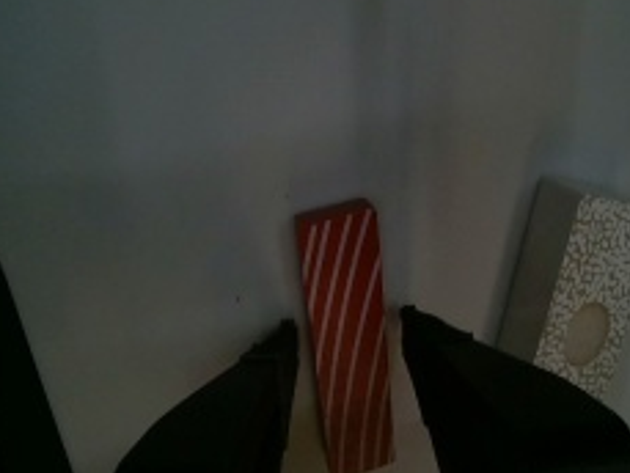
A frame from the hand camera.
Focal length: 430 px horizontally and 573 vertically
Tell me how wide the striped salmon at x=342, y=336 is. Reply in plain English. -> That'd be about 2.4 cm.
